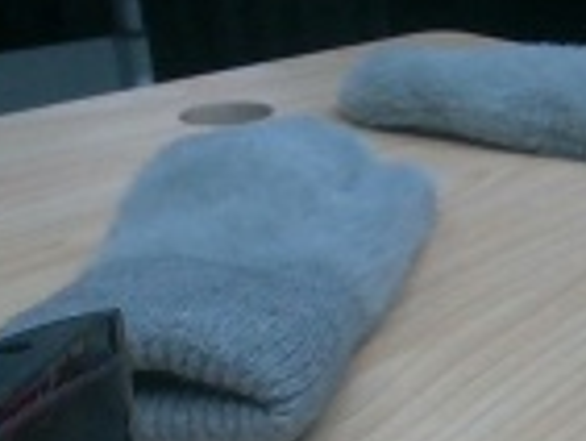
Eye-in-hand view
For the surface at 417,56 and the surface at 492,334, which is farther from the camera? The surface at 417,56.
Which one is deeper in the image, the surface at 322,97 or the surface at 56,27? The surface at 56,27.
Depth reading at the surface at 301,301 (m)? 0.230 meters.
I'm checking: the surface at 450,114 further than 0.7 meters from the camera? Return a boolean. False
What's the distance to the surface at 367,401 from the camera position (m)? 0.237 meters.
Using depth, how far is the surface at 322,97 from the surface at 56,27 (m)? 1.398 meters.
